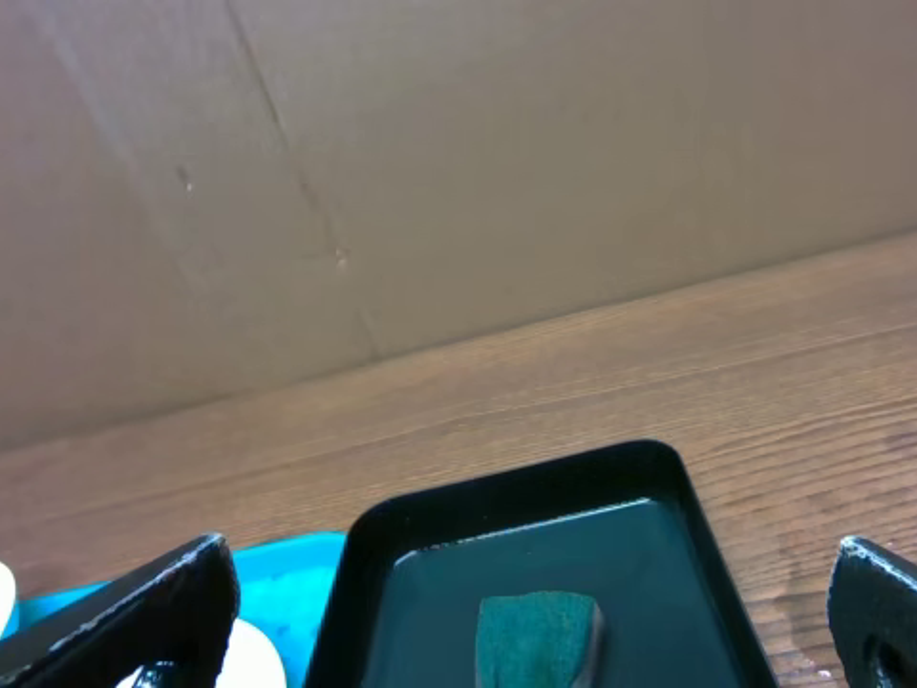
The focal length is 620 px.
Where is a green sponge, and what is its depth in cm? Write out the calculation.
Pixel: (541, 627)
Opposite edges: (476, 640), (598, 640)
Apparent span = 598 - 476 = 122 px
Actual span ≈ 5.3 cm
Distance from the camera = focal length · actual span / apparent span = 620 · 5.3 / 122 = 26.9 cm
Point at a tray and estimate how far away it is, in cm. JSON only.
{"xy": [579, 524], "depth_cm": 35.4}
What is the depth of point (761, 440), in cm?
38.6
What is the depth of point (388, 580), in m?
0.349
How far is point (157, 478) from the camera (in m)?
0.542
